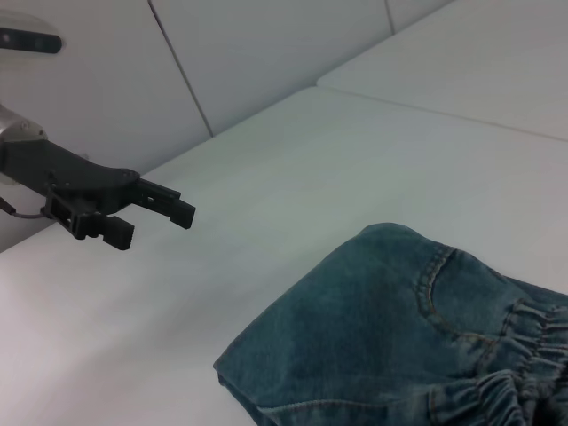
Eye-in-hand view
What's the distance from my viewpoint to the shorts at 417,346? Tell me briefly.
Its depth is about 371 millimetres.

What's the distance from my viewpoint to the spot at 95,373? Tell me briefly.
Its depth is about 490 millimetres.

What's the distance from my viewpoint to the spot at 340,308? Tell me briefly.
Its depth is about 426 millimetres.

